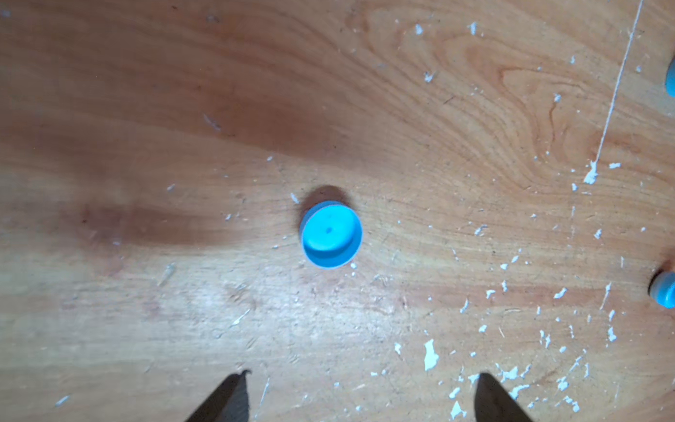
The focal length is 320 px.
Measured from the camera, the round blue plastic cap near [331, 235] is 13.9 centimeters away.
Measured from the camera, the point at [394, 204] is 14.9 centimeters away.
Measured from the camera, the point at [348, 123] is 13.1 centimeters away.
